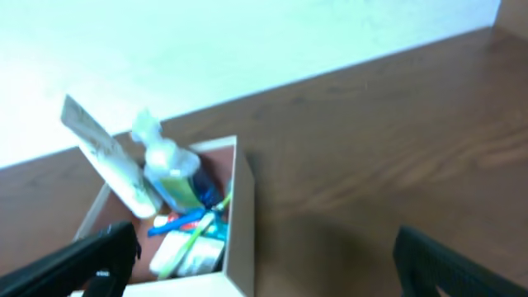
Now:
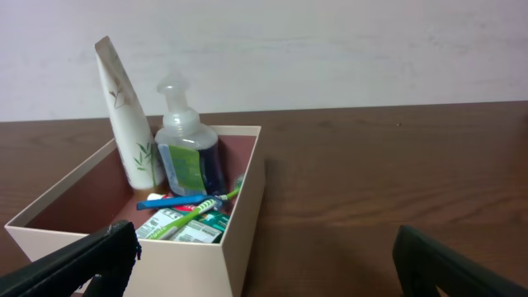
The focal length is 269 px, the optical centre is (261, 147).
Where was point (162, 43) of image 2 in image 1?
[120, 60]
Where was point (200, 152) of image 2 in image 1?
[187, 177]
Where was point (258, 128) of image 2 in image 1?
[234, 137]
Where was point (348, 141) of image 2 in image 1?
[322, 115]
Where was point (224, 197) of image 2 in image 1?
[220, 206]
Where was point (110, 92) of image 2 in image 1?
[91, 152]
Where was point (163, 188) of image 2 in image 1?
[165, 209]
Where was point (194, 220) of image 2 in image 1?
[199, 236]
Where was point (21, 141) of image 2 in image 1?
[18, 188]
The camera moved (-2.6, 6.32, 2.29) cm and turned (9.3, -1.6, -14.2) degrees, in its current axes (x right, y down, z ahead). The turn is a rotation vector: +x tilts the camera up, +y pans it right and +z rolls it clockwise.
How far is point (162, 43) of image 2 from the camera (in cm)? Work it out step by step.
In image 1: (120, 60)
Lens distortion: small
Corrected for the turn = (120, 60) rotated by (-9.3, 1.6, 14.2) degrees = (154, 78)
Shift in y = 78 − 43 = 35 px
Pixels from centre = 78 − 147 = -69 px
Depth = (focal length × move down − pixels from centre × move ahead) / shift = (269 × 6.32 − (-69) × 2.29) / 35 = (1700.08 − (-158.01)) / 35 = 1858.09 / 35 = 53.1 cm
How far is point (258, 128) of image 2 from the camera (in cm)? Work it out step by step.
In image 1: (234, 137)
Lens distortion: small
Corrected for the turn = (234, 137) rotated by (-9.3, 1.6, 14.2) degrees = (239, 175)
Shift in y = 175 − 128 = 47 px
Pixels from centre = 175 − 147 = 28 px
Depth = (focal length × move down − pixels from centre × move ahead) / shift = (269 × 6.32 − 28 × 2.29) / 47 = (1700.08 − 64.12) / 47 = 1635.96 / 47 = 34.8 cm
